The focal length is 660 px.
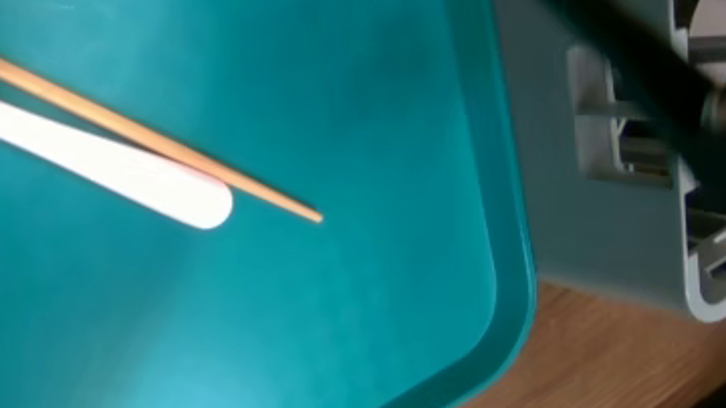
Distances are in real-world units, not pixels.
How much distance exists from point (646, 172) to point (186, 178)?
196mm

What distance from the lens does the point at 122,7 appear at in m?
0.242

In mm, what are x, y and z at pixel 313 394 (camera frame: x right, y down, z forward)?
(-24, 93, 315)

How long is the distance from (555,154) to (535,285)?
78 mm

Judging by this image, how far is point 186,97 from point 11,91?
0.064m

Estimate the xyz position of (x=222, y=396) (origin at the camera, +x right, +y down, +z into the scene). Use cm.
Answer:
(-6.3, 8.7, 28.9)

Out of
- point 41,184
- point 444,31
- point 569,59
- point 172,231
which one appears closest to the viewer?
point 41,184

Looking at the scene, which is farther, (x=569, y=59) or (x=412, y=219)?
(x=412, y=219)

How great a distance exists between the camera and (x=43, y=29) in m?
0.229

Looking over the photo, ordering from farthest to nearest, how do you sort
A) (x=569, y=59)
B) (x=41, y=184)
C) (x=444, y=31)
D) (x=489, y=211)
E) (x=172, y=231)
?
(x=489, y=211) → (x=444, y=31) → (x=569, y=59) → (x=172, y=231) → (x=41, y=184)

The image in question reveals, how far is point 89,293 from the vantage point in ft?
0.823

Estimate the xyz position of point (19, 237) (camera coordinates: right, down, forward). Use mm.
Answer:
(-128, 12, 234)

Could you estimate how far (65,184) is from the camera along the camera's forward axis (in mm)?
240

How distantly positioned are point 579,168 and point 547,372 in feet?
0.496

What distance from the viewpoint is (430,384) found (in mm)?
350

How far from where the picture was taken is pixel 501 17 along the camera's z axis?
317 millimetres

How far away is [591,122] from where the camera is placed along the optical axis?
30.3cm

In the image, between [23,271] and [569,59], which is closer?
[23,271]

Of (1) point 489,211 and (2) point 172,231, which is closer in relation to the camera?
(2) point 172,231

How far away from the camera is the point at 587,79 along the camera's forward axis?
0.296 metres

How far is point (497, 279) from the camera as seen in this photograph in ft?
1.198

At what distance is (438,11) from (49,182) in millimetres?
192

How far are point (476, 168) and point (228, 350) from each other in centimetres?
15.7
